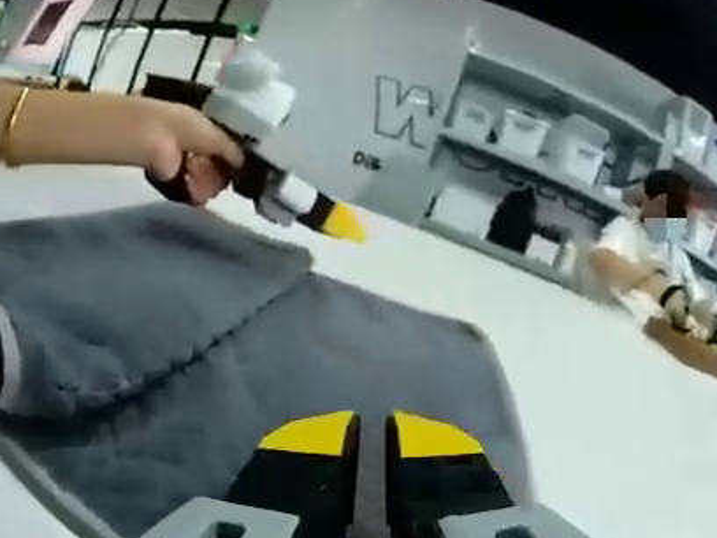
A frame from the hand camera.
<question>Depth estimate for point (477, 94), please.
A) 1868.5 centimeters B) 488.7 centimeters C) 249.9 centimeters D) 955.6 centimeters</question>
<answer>C) 249.9 centimeters</answer>
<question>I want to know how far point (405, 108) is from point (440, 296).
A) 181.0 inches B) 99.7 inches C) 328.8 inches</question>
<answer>B) 99.7 inches</answer>
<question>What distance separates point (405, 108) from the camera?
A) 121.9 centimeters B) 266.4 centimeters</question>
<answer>B) 266.4 centimeters</answer>
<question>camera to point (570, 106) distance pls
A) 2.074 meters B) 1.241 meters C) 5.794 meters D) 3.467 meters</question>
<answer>A) 2.074 meters</answer>
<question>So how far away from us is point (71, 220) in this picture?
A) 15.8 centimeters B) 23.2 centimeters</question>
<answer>B) 23.2 centimeters</answer>
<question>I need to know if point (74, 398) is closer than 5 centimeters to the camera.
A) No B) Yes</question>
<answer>A) No</answer>
